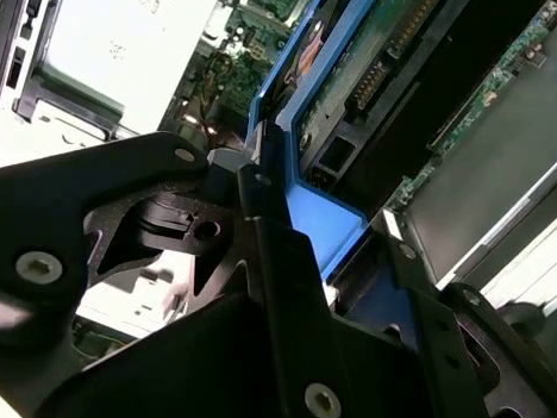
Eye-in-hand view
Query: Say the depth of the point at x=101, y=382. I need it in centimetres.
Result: Maybe 6.2 cm.
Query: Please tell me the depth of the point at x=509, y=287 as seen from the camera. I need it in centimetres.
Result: The camera is 57.1 cm from the point at x=509, y=287.
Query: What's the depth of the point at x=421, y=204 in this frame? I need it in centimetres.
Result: That's 46.4 cm.
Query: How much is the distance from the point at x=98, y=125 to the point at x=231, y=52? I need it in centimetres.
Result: Looks like 16.5 cm.
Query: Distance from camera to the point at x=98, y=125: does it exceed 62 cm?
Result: Nope.
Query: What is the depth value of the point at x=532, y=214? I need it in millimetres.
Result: Estimated at 313 mm.
